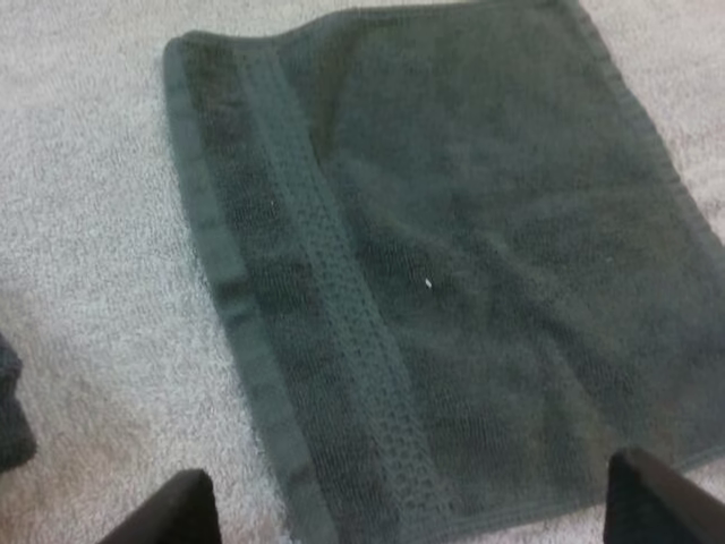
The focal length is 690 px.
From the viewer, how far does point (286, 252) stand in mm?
338

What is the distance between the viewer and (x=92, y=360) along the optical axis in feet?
0.97

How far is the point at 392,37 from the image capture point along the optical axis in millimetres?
409

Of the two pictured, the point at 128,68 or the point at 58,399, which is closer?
the point at 58,399

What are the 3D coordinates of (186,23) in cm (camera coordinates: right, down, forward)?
(-10.2, -13.9, 37.1)

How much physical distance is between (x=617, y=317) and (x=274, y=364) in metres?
0.19

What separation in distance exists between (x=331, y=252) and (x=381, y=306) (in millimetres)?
37

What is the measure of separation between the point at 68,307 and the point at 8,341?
27mm

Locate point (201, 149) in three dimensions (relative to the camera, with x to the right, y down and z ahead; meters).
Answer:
(-0.088, -0.068, 0.346)

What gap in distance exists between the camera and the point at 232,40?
0.38 meters

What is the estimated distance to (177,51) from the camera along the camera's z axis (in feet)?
1.19

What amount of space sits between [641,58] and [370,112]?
0.21 meters

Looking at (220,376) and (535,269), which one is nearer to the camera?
(220,376)

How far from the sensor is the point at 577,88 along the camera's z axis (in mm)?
439

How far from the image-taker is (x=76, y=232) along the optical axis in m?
0.31

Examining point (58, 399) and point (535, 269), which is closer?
point (58, 399)

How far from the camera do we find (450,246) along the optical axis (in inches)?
14.46

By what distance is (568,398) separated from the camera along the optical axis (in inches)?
13.81

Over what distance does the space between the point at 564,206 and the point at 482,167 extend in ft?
0.18

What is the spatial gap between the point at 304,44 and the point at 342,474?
0.769 feet

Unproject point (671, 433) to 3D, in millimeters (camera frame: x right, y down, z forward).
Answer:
(146, 74, 345)
